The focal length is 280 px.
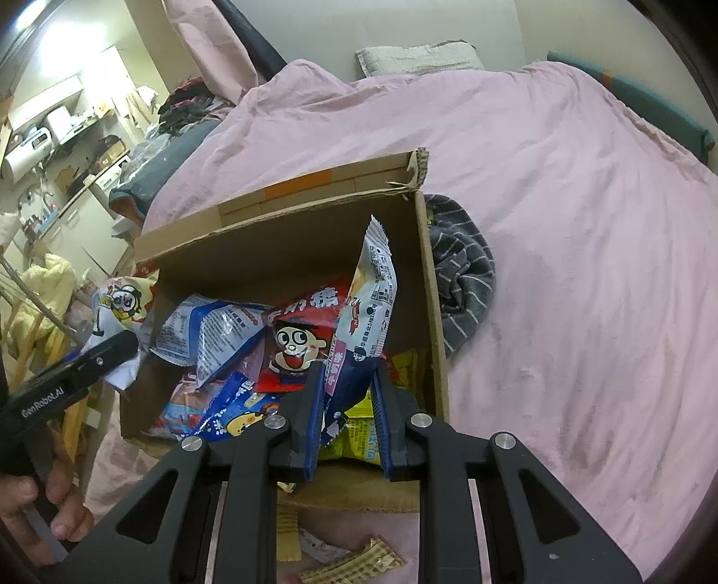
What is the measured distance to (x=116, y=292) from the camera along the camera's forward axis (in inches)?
5.92

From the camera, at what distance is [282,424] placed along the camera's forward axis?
7.5 centimetres

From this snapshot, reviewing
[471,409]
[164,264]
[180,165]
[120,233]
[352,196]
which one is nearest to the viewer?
[352,196]

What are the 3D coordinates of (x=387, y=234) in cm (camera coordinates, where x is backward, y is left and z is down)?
(-20.1, -3.0, -4.8)

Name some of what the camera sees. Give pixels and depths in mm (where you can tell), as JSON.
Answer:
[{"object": "pillow", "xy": [418, 55]}, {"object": "red cartoon-face bag", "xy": [298, 332], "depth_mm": 205}, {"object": "grey striped cloth", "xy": [462, 278], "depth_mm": 234}, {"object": "pink bedcover", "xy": [561, 225], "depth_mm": 256}]

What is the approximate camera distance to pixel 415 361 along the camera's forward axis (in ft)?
0.65

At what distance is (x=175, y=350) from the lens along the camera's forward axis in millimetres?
227

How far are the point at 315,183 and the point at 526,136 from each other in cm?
43.3

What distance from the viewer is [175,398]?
7.96 inches

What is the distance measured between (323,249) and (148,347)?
16.5 centimetres

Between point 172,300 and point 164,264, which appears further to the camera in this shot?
point 172,300

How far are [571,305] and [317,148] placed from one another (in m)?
0.60

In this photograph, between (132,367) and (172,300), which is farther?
(172,300)

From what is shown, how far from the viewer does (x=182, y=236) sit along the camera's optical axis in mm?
302

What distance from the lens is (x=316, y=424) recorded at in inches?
3.09

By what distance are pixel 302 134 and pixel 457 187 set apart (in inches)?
19.47

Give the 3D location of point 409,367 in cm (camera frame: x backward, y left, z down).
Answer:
(-19.7, -4.6, 5.0)

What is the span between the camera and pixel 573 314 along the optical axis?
0.20 m
